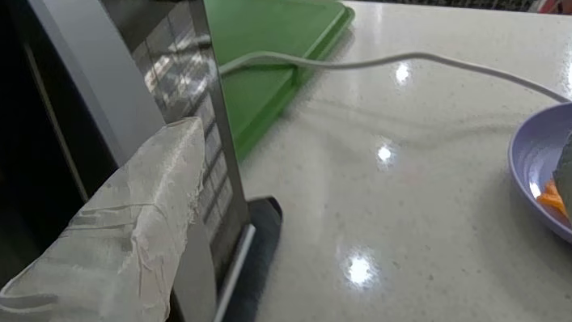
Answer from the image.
which of the green cutting board @ (265, 42) and the spot at (469, 235) does the camera see from farther away
green cutting board @ (265, 42)
Does the spot at (257, 163) fall at a range of less than 35 cm from the camera?
Nope.
How much farther into the scene does the spot at (541, 169) lie than the spot at (317, 275) in centimetres? Just the number.
5.7
distance from camera to the spot at (36, 72) in centimetres? Just the number.
15.1
Which is more close to camera, the spot at (129, 137) or the spot at (305, 282)?
spot at (129, 137)
